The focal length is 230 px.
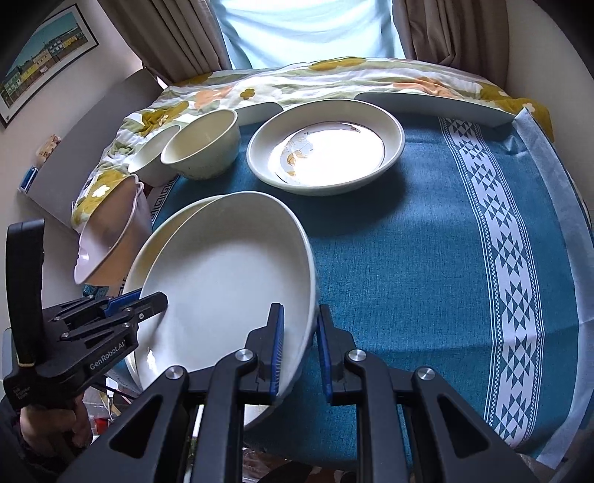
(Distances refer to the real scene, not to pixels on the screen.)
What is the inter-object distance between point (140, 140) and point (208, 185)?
853 millimetres

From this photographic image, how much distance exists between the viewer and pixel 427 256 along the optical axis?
16.8 centimetres

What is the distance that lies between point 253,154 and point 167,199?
15.7cm

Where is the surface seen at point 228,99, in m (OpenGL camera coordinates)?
(-0.294, 0.661, -0.787)

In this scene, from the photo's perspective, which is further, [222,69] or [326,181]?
[222,69]

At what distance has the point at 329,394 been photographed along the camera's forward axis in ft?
0.22

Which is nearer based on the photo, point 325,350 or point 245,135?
point 325,350

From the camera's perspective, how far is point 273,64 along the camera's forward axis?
3.428ft

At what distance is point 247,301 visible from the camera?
14.4 centimetres

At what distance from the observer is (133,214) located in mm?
197

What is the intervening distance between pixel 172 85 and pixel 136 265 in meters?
1.53

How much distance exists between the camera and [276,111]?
0.962 feet

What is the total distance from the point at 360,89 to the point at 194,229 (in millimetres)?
775

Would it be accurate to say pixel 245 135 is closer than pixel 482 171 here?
No

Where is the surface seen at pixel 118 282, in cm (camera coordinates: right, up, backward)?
(-20.6, -3.3, -20.4)

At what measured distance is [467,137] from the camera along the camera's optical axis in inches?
8.51

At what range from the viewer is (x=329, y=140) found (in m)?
0.25

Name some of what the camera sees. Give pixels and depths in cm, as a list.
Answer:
- duck-picture plate (327,149): 24.5 cm
- floral quilt (297,82): 72.2 cm
